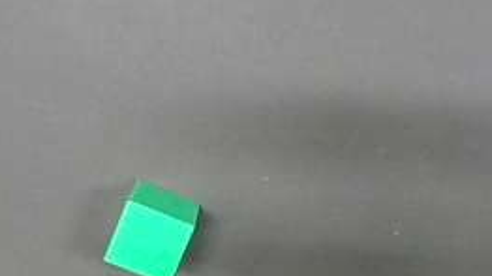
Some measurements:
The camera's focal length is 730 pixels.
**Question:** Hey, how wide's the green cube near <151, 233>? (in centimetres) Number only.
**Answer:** 3.7

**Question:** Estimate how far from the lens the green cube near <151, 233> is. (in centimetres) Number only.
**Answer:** 35.7

